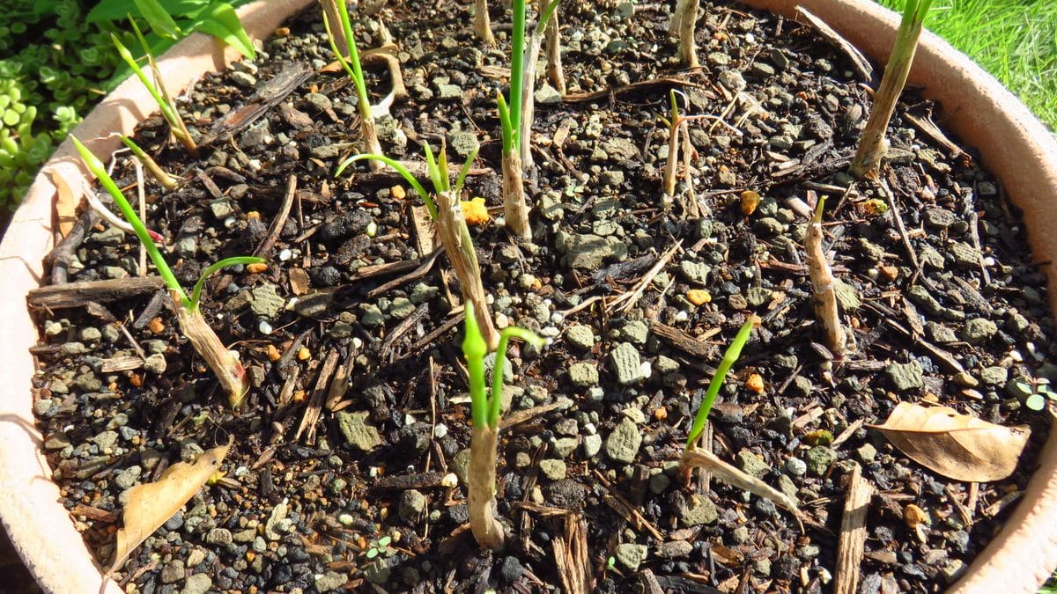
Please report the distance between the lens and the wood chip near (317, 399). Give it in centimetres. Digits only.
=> 29.3
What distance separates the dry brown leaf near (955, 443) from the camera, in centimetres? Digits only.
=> 28.0
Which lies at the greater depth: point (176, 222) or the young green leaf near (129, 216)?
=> point (176, 222)
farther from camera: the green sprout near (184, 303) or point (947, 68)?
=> point (947, 68)
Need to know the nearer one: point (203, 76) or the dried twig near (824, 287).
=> dried twig near (824, 287)
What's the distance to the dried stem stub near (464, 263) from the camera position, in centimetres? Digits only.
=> 27.2
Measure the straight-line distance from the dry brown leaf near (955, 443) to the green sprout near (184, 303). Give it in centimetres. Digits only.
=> 22.6
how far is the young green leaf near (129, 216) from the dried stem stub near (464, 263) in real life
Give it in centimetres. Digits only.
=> 9.0
